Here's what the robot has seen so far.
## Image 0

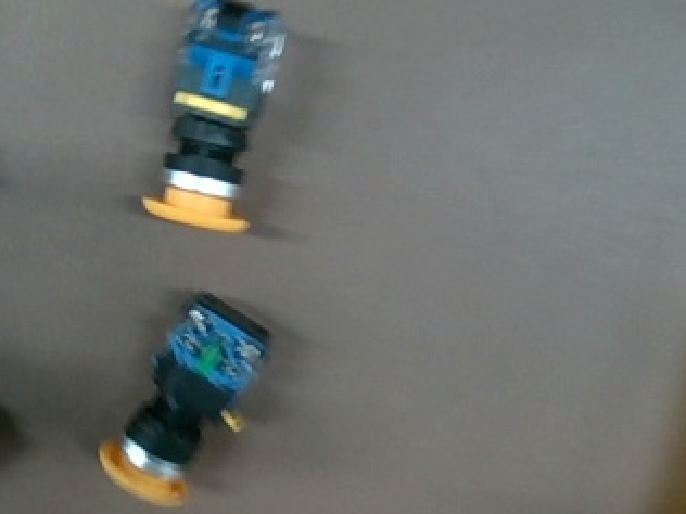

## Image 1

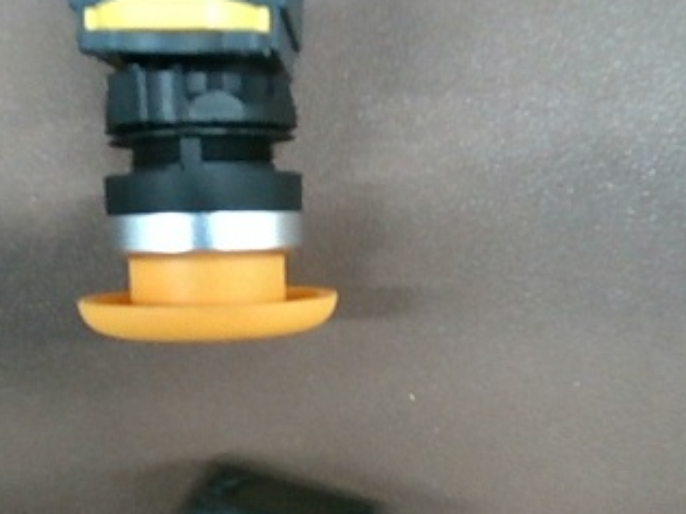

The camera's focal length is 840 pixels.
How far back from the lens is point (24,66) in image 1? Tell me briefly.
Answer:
0.146 m.
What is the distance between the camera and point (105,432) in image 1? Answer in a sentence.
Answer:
I'd say 0.149 m.
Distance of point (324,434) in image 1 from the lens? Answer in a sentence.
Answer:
The camera is 0.148 m from point (324,434) in image 1.
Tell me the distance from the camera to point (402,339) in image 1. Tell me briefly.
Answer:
Estimated at 0.147 m.
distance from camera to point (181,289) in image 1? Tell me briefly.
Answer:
0.120 m from the camera.
